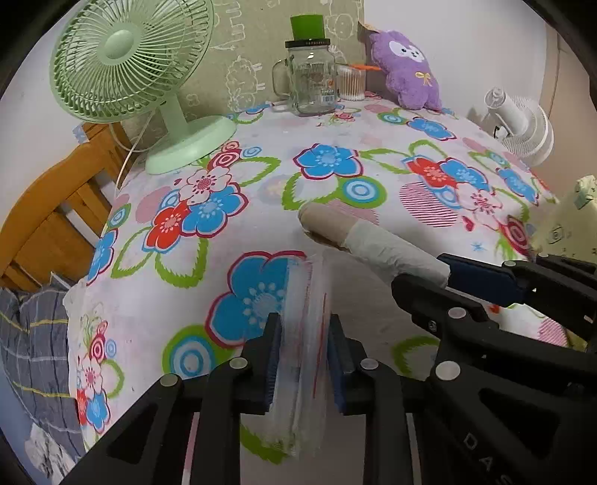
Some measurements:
Input: Between point 353,245 and point 395,202, which is nearer the lens?
Output: Point 353,245 sits closer.
Input: Which one's nearer, point 403,352 or point 198,302?
Output: Point 403,352, by the look of it.
Input: At what distance from the camera does point 140,312 appear?
Output: Around 15.7 centimeters.
Input: Which sits in front relative to the camera, point 161,149 or point 188,257?
Output: Closer: point 188,257
